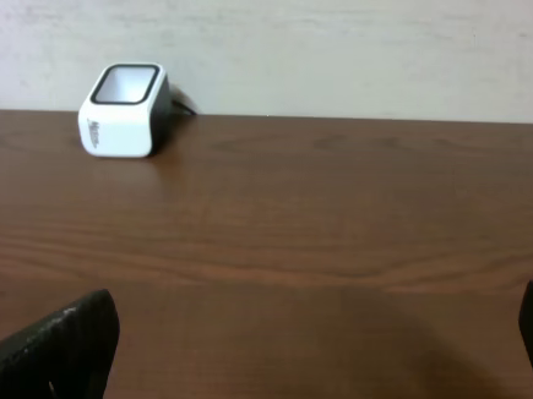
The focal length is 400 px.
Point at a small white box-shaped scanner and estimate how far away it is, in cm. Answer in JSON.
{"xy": [124, 111], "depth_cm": 46.6}
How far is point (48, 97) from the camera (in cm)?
60.9
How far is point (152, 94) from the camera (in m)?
0.487
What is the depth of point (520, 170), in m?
0.483
